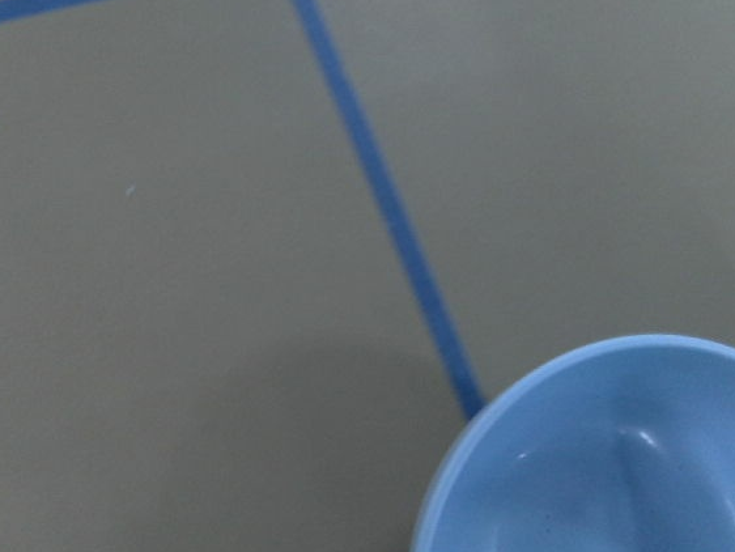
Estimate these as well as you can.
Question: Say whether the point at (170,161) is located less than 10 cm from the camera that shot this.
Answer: no

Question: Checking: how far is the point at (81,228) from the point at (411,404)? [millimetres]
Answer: 147

